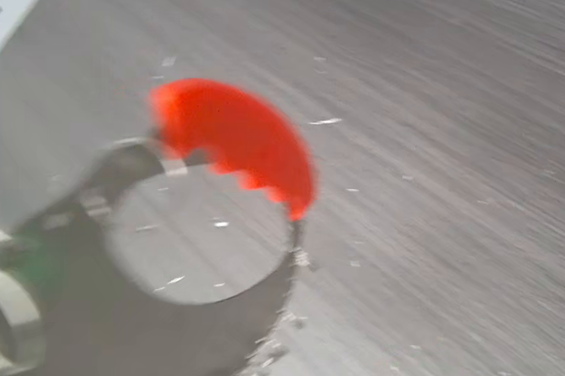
Query: Give me the width of the red segment, please.
Result: Approx. 2.6 centimeters.
